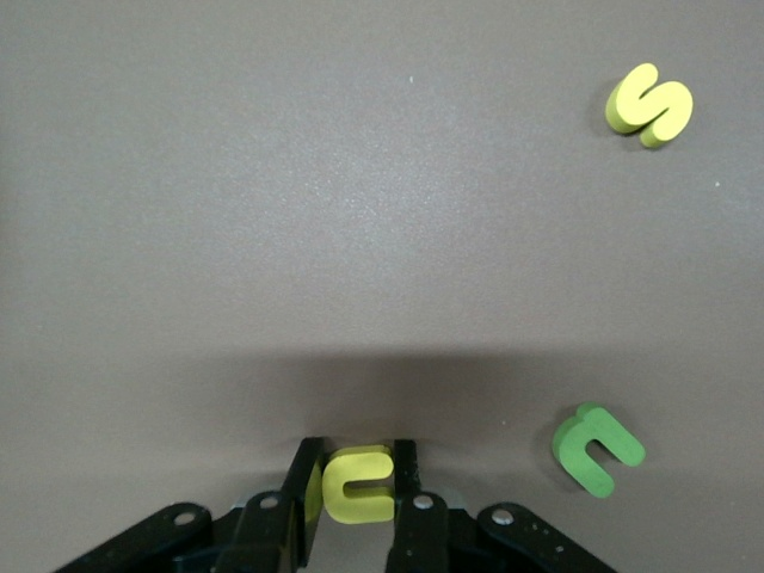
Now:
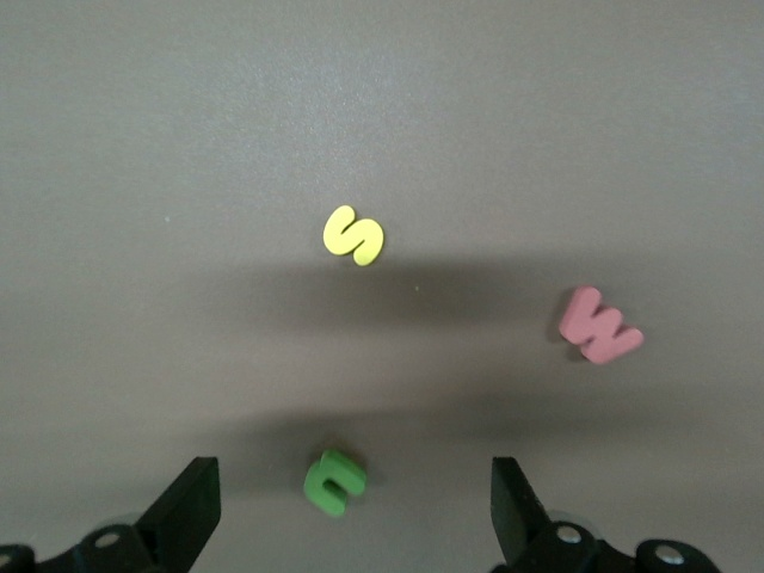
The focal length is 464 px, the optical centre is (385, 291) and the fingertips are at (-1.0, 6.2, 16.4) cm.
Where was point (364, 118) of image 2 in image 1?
out of view
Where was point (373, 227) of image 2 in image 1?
[680, 92]
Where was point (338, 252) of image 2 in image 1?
[631, 123]
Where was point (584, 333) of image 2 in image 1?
out of view
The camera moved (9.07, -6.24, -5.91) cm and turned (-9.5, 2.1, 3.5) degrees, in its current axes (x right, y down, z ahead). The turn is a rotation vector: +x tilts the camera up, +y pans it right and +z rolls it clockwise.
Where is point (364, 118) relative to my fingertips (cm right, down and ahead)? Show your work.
Match in image 1: out of view, so can't triangulate
Depth ~ 18.7 cm
Right of the camera = (x - centre x) * depth / focal length = (364 - 385) * 18.7 / 464 = -0.8 cm
Down from the camera = (y - centre y) * depth / focal length = (118 - 291) * 18.7 / 464 = -7.0 cm
Offset = (right, down, depth) - fingertips = (-0.8, -7.0, 18.7) - (-1.0, 6.2, 16.4) = (0.2, -13.2, 2.3) cm
Between the fingers? no
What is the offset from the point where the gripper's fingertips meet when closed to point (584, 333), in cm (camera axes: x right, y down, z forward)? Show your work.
Match in image 1: out of view, so can't triangulate
Depth ~ 19.9 cm
Right of the camera = (x - centre x) * depth / focal length = (584 - 385) * 19.9 / 464 = 8.5 cm
Down from the camera = (y - centre y) * depth / focal length = (333 - 291) * 19.9 / 464 = 1.8 cm
Offset = (right, down, depth) - fingertips = (8.5, 1.8, 19.9) - (-1.0, 6.2, 16.4) = (9.5, -4.4, 3.5) cm
Between the fingers? no
